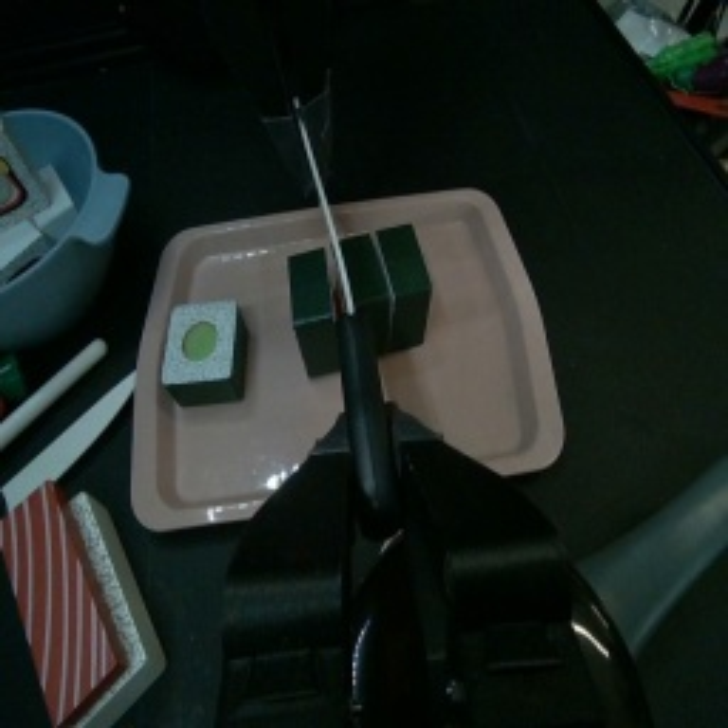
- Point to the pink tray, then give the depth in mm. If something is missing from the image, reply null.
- [470, 427], 239 mm
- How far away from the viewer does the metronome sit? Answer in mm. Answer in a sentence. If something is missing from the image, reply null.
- null
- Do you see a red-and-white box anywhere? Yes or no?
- Yes
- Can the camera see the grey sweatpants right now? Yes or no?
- No
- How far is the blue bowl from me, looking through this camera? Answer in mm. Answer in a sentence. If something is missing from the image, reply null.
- It's about 296 mm away.
